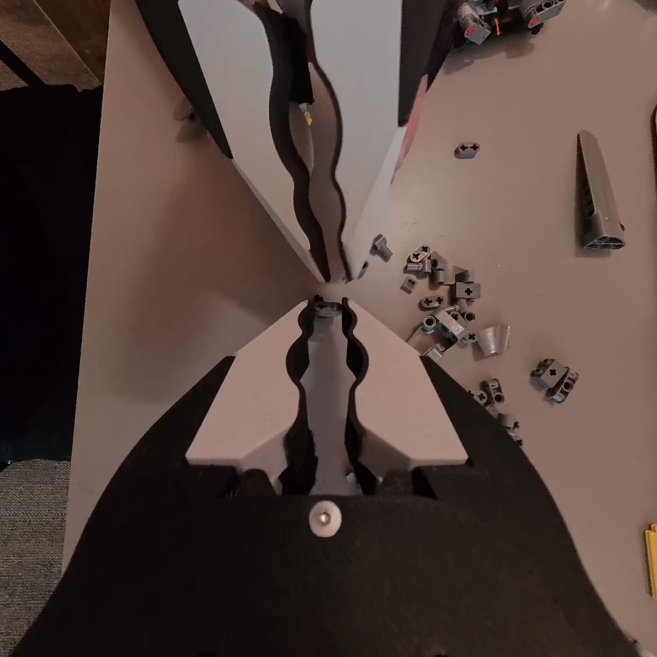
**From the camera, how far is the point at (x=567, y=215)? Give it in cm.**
19.1 centimeters

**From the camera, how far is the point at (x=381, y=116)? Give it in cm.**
8.8 centimeters

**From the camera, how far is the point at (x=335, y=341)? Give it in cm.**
17.8 centimeters

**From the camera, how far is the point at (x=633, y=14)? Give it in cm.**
20.6 centimeters

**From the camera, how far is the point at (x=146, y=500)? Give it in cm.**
5.5 centimeters

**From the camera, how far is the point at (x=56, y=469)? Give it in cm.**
86.1 centimeters

